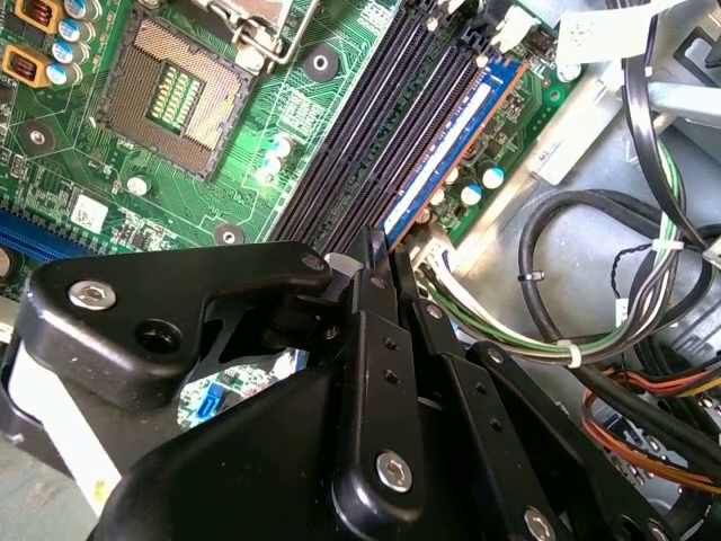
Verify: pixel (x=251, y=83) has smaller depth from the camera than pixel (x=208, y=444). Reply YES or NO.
NO
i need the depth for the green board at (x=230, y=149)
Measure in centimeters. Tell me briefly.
16.4 centimetres, roughly.
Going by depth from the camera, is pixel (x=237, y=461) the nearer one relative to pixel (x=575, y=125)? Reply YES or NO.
YES
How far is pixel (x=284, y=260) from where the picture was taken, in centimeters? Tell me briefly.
Close to 10.6 centimetres.
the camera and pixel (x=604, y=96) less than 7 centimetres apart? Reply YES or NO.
NO
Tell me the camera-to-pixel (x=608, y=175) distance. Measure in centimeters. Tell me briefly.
Pixel (x=608, y=175) sits about 18.3 centimetres away.
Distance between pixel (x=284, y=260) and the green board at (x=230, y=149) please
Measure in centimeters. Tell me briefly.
Best guess: 7.7 centimetres.
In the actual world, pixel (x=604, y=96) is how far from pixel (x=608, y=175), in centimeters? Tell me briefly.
Roughly 3.5 centimetres in a straight line.
